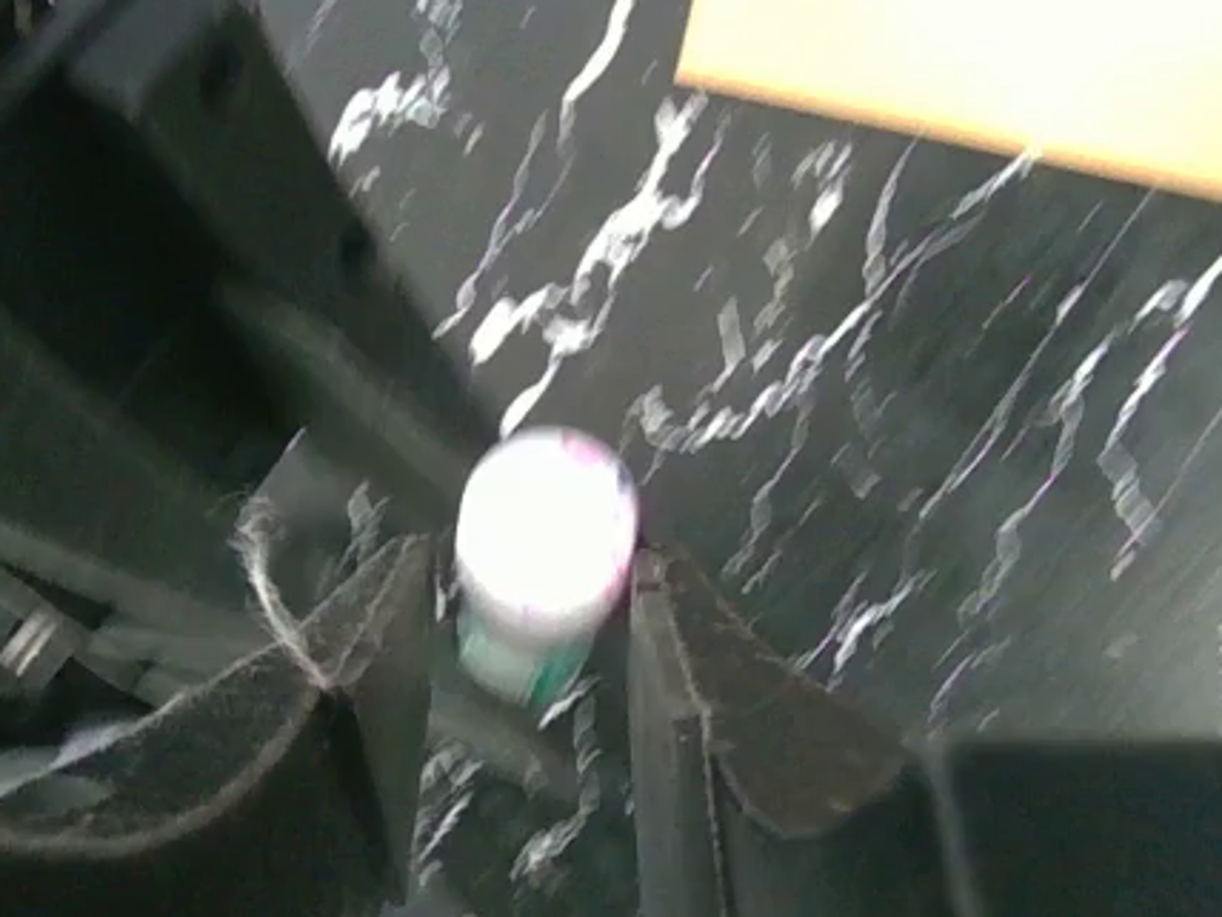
Tell me the distance between the camera and the separate white cap at <549, 498>. [cm] Leave out the unit. 13.8
Jaw opening for the separate white cap at <549, 498> in cm? Leave out the unit. 2.0
